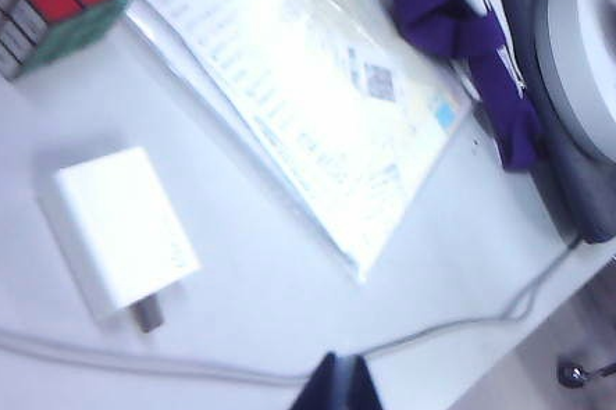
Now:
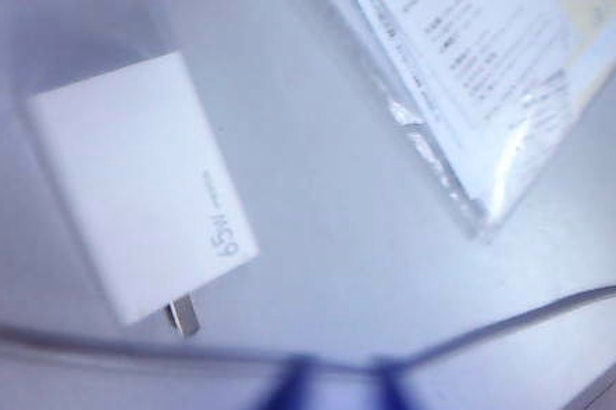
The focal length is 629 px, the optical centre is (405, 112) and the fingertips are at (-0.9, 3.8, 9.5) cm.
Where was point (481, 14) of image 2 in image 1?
[332, 130]
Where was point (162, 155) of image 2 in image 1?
[136, 205]
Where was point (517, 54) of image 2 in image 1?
[361, 154]
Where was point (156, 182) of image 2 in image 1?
[134, 221]
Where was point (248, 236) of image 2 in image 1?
[193, 257]
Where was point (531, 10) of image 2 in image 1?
[366, 127]
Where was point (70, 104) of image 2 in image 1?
[80, 173]
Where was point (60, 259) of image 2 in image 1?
[62, 291]
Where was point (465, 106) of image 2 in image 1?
[329, 187]
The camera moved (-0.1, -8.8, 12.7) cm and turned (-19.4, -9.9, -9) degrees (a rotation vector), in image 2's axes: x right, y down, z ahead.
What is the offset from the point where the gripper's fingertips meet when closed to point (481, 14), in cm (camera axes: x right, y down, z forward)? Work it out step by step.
In image 1: (332, 130)
Lens distortion: small
Without the rotation = (332, 130) rotated by (19.4, 9.9, 9) degrees = (456, -92)
Parallax in y = -92 - 14 = -106 px
Pixels from centre = -92 - 112 = -204 px
Depth = (focal length · move down - pixels from centre · move ahead) / parallax = (629 · (-8.8) - (-204) · 12.7) / (-106) = (-5535.2 - (-2590.8)) / (-106) = -2944.4 / (-106) = 27.8 cm
Right of the camera = (x - centre x) · depth / focal length = (481 - 405) · 27.8 / 629 = 3.4 cm
Down from the camera = (y - centre y) · depth / focal length = (14 - 112) · 27.8 / 629 = -4.3 cm
From the fingertips = (right, down, depth) - fingertips = (3.4, -4.3, 27.8) - (-0.9, 3.8, 9.5) = (4.3, -8.1, 18.3) cm
Between the fingers? no
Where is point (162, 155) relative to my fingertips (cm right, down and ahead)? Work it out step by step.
In image 1: (136, 205)
Lens distortion: small
Without the rotation = (136, 205) rotated by (19.4, 9.9, 9) degrees = (260, -43)
Parallax in y = -43 - 155 = -198 px
Pixels from centre = -43 - 112 = -155 px
Depth = (focal length · move down - pixels from centre · move ahead) / parallax = (629 · (-8.8) - (-155) · 12.7) / (-198) = (-5535.2 - (-1968.5)) / (-198) = -3566.7 / (-198) = 18.0 cm
Right of the camera = (x - centre x) · depth / focal length = (162 - 405) · 18.0 / 629 = -7.0 cm
Down from the camera = (y - centre y) · depth / focal length = (155 - 112) · 18.0 / 629 = 1.2 cm
From the fingertips = (right, down, depth) - fingertips = (-7.0, 1.2, 18.0) - (-0.9, 3.8, 9.5) = (-6.1, -2.6, 8.5) cm
Between the fingers? no
